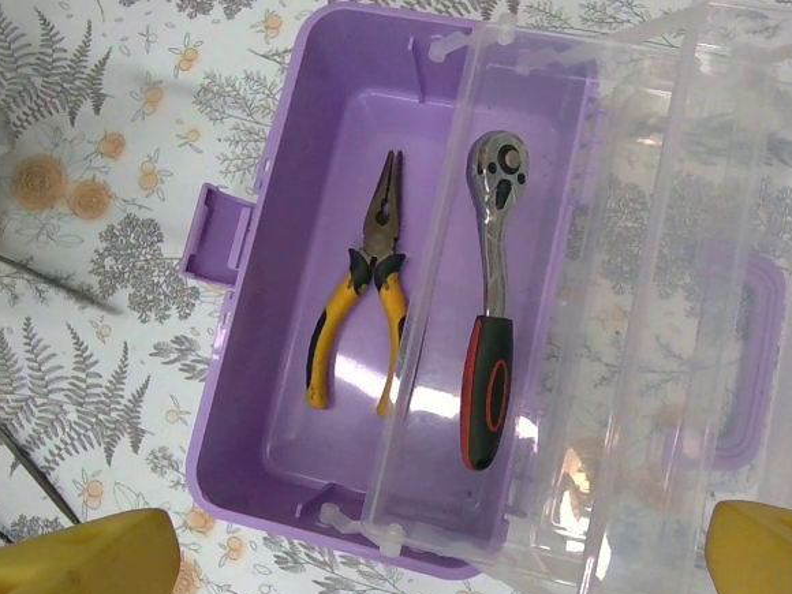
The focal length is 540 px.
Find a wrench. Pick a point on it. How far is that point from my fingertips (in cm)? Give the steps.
Where the fingertips would meet: at (442, 530), depth ≈ 9.3 cm
Wrench: at (495, 273), depth ≈ 23.4 cm
Forward = object depth - fingertip depth = 23.4 - 9.3 = 14.1 cm
Right of the fingertips ≈ 2.5 cm
Down from the fingertips ≈ -5.9 cm
Distance = √(forward² + right² + down²) = √(14.1² + 2.5² + (-5.9)²) = 15.5 cm
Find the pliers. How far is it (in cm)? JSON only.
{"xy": [383, 232], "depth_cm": 32.0}
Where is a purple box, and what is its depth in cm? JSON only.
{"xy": [241, 396], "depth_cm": 28.3}
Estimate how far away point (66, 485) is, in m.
0.334
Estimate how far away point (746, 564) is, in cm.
8.3
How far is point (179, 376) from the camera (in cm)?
33.5
